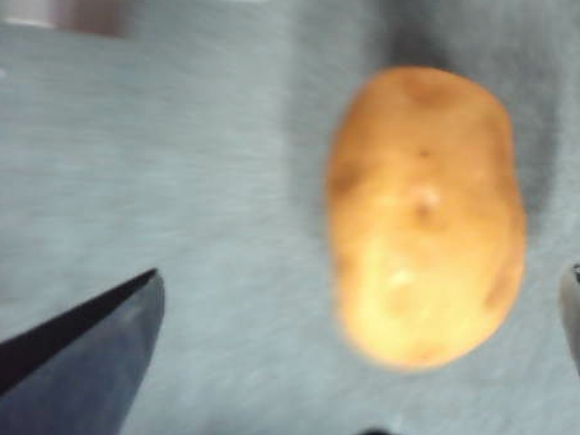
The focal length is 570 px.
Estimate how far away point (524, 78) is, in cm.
20.7
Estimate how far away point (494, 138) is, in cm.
17.1
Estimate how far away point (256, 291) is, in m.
0.232
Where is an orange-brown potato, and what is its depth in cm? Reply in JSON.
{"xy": [425, 215], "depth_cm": 15.3}
